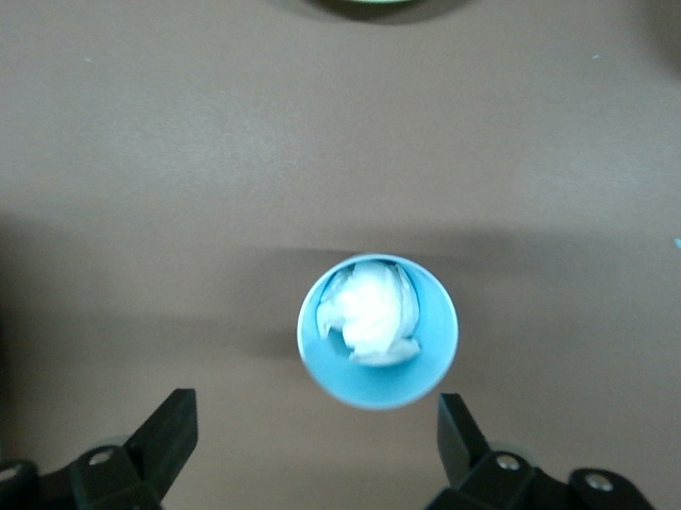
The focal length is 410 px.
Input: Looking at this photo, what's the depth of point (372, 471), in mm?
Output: Somewhere near 292 mm.
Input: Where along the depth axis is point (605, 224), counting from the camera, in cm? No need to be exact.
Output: 27 cm or so.
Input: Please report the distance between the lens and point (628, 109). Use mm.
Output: Point (628, 109) sits about 258 mm away.
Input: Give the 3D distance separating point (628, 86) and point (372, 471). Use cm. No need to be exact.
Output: I get 31 cm.
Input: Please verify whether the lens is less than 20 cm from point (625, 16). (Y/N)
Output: N
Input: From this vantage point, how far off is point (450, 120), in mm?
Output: Around 259 mm.
